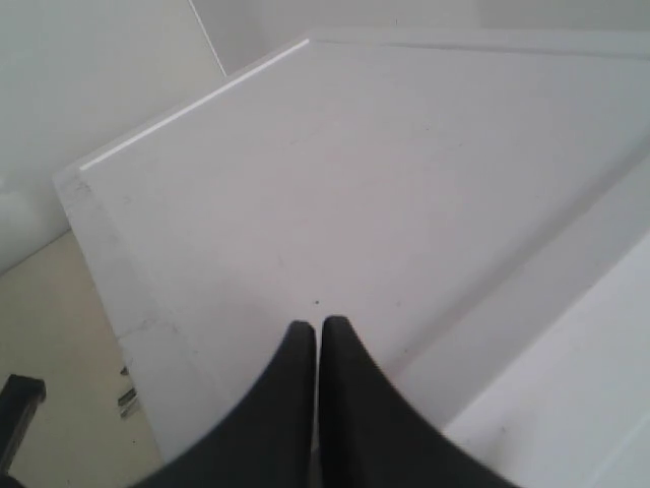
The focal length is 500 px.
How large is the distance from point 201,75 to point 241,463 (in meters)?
0.903

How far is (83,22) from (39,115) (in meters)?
0.148

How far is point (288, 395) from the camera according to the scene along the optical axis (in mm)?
83

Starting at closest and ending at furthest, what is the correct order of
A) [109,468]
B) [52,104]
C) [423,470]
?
[423,470] < [109,468] < [52,104]

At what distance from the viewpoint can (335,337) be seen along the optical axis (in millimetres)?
107

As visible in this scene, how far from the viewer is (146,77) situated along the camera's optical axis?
2.654ft

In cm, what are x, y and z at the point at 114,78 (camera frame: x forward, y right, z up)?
(77.2, -32.1, 21.9)

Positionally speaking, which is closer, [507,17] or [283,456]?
[283,456]

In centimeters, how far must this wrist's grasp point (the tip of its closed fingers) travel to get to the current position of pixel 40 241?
77.4

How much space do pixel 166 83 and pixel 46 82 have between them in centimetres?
18.3

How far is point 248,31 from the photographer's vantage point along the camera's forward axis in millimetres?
828

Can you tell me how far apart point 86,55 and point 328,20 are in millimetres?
359

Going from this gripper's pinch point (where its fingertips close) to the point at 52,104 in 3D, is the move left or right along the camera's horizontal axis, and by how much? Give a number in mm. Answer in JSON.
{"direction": "left", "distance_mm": 387}

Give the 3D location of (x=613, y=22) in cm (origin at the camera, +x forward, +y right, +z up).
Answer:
(42.7, 24.5, 16.8)

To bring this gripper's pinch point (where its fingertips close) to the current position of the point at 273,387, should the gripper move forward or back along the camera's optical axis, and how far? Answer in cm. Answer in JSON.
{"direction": "back", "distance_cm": 3.5}

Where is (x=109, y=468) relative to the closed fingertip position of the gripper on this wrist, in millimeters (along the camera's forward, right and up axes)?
(297, -177, -171)

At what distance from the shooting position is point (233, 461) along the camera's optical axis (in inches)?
2.51

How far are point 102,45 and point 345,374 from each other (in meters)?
0.795

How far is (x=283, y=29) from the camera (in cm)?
75.9

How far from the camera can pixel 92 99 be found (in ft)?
2.481

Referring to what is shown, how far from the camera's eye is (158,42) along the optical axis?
81.4 cm

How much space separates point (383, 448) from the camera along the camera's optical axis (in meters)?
0.068

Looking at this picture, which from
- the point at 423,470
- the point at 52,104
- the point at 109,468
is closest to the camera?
the point at 423,470

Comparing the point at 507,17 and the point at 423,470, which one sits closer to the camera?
the point at 423,470

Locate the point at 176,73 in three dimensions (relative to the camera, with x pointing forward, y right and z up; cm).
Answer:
(84.9, -24.9, 25.0)
